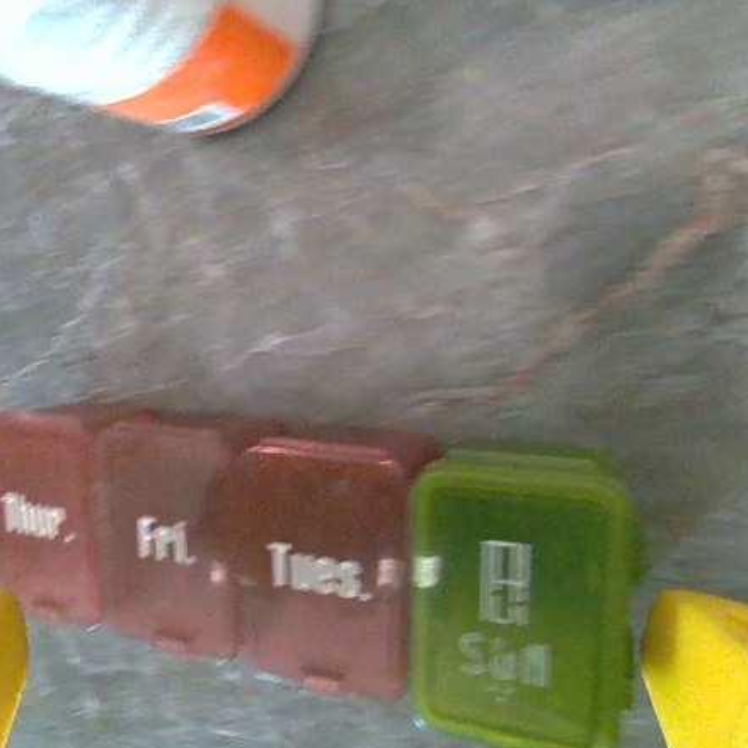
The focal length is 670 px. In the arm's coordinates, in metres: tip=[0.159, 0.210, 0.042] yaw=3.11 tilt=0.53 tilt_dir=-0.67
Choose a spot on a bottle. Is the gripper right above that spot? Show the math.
Bottle: at (123, 38)
Where the gripper would land: (353, 602)
Offset right in the image ~ -0.022 m
Offset up in the image ~ 0.077 m
Image right, in the arm's axes = (cos(yaw), sin(yaw)) = (cos(3.11), sin(3.11)) = (-1.000, 0.032)
Image up, in the arm's axes = (-sin(yaw), cos(yaw)) = (-0.032, -1.000)
Move = offset right * image right + offset up * image up = -0.022 * (-1.000, 0.032) + 0.077 * (-0.032, -1.000) = (0.020, -0.078) m
New position = tip + move = (0.159, 0.210) + (0.020, -0.078) = (0.179, 0.132) m
Distance to move = sqrt(0.020**2 + (-0.078)**2) = 0.081 m
Lined up (within 0.02 m)? 0.081 >= 0.02, so no
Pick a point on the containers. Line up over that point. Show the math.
Containers: at (292, 566)
Where the gripper would land: (353, 602)
Offset right in the image ~ -0.010 m
Offset up in the image ~ 0.004 m
Image right, in the arm's axes = (cos(yaw), sin(yaw)) = (cos(3.11), sin(3.11)) = (-1.000, 0.032)
Image up, in the arm's axes = (-sin(yaw), cos(yaw)) = (-0.032, -1.000)
Move = offset right * image right + offset up * image up = -0.010 * (-1.000, 0.032) + 0.004 * (-0.032, -1.000) = (0.010, -0.004) m
New position = tip + move = (0.159, 0.210) + (0.010, -0.004) = (0.169, 0.206) m
Distance to move = sqrt(0.010**2 + (-0.004)**2) = 0.011 m
Already lined up (within 0.02 m)? 0.011 < 0.02, so yes
